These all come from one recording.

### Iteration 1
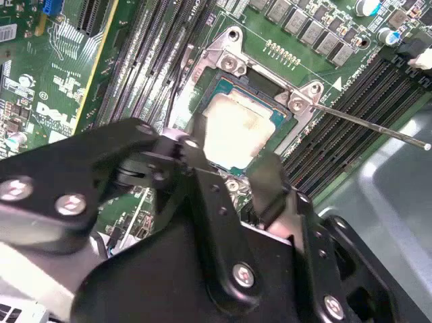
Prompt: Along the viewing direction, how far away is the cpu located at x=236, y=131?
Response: 16.4 cm.

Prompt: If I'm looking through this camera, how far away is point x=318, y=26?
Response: 13.2 cm.

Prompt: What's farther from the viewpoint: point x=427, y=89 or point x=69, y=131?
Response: Point x=69, y=131.


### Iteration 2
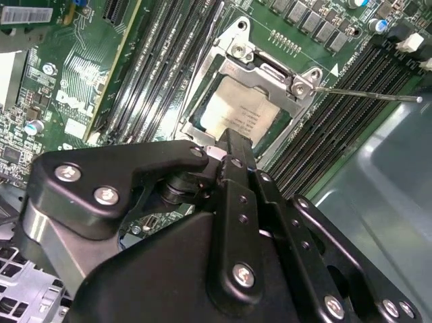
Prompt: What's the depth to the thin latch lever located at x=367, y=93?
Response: 13.6 cm.

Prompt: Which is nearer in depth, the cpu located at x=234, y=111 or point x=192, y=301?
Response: Point x=192, y=301.

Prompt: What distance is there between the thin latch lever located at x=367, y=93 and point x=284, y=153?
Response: 7.5 cm.

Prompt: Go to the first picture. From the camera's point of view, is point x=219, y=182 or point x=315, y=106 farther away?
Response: Point x=315, y=106.


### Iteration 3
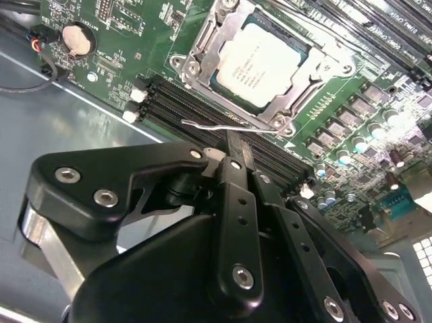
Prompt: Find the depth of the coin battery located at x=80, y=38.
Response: 18.2 cm.

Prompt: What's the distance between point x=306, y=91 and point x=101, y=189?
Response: 14.7 cm.

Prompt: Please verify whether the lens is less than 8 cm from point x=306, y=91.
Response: No.


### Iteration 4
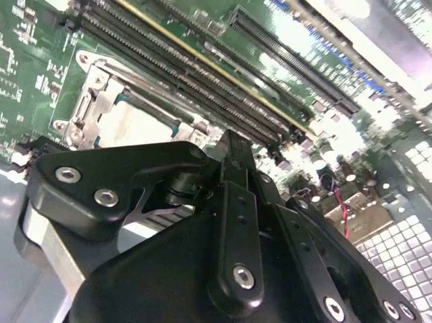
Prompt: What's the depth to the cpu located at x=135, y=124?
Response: 17.4 cm.

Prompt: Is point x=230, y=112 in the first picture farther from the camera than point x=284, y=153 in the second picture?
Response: No.

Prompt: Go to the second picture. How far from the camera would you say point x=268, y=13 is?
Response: 15.8 cm.

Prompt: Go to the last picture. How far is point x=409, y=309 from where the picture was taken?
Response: 8.2 cm.

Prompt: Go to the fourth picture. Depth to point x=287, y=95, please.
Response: 16.2 cm.

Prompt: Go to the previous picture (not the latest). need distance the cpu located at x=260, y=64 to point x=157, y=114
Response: 9.0 cm.

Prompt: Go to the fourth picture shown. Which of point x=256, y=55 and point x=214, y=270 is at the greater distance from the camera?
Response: Point x=256, y=55.

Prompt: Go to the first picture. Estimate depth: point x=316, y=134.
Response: 16.7 cm.

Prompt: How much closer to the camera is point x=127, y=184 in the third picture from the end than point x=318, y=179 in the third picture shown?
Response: 14.5 cm.

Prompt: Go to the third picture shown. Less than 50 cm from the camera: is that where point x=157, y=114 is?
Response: Yes.

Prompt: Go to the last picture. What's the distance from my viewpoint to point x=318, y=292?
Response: 6.8 cm.

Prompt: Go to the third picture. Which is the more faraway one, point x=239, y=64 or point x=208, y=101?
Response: Point x=208, y=101.

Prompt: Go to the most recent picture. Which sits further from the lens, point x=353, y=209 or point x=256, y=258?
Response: Point x=353, y=209.

